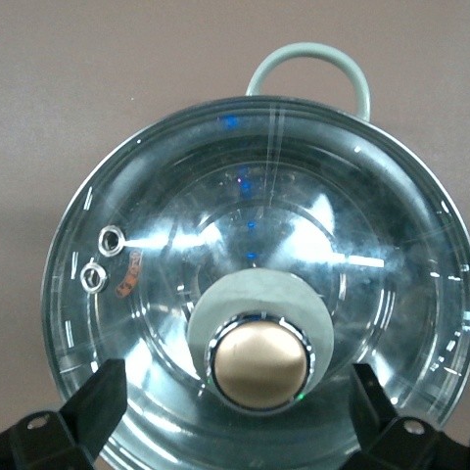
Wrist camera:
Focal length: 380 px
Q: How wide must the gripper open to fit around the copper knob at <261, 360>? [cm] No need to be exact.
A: Looks like 4 cm.
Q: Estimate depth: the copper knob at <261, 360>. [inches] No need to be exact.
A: 6 in or so.
